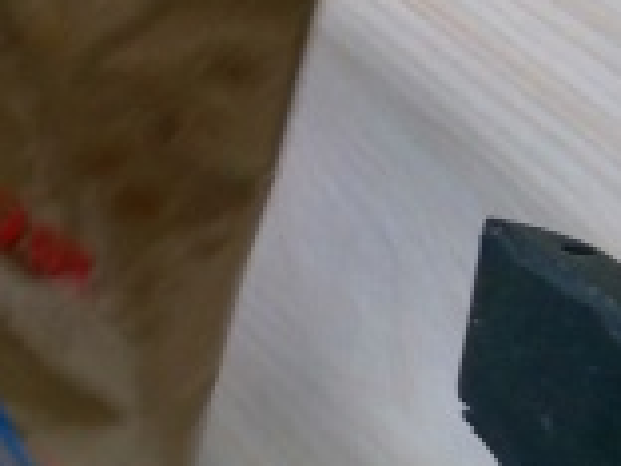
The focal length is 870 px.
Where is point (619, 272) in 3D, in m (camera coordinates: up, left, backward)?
(-0.004, -0.029, -0.093)

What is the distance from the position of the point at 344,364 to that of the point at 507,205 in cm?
5.5

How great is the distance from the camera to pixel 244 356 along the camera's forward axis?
20.0 cm

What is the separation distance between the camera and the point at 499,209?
21.7 cm

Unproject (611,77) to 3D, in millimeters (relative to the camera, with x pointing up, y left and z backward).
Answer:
(39, -72, -234)

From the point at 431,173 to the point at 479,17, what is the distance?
5.3 cm

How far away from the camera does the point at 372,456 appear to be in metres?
0.188

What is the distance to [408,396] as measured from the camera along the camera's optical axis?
194mm

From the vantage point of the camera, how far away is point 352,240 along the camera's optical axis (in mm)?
214

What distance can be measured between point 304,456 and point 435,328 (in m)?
0.041

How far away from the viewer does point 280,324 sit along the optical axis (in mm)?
204

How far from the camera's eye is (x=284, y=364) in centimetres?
19.9

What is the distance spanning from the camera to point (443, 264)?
0.210 metres

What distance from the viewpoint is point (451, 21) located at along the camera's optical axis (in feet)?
0.815

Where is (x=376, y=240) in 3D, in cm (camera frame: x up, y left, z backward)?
(-0.2, -1.4, -21.4)

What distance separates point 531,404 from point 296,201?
5.20 inches
